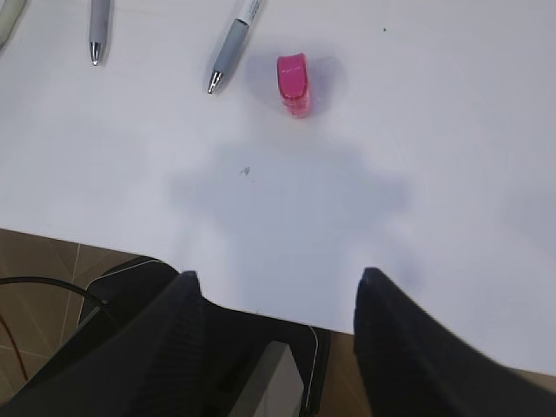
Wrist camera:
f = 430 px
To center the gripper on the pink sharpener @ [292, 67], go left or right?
Right
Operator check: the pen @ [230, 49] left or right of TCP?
Left
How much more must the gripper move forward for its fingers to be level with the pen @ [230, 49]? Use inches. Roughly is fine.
9 inches
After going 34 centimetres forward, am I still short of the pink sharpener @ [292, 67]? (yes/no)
No
